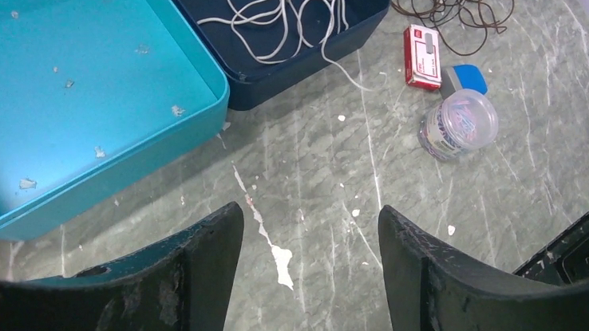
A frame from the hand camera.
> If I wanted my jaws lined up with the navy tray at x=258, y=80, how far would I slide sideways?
The side-to-side move that centers the gripper on the navy tray at x=258, y=80 is 1.8 inches left.
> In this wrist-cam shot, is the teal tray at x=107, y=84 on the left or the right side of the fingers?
Compared with the jaws, the teal tray at x=107, y=84 is off to the left.
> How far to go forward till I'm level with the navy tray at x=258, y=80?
In the pointing direction, the distance still to close between the jaws and the navy tray at x=258, y=80 is 5.6 inches.
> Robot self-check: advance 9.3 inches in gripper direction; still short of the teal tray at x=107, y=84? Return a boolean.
false
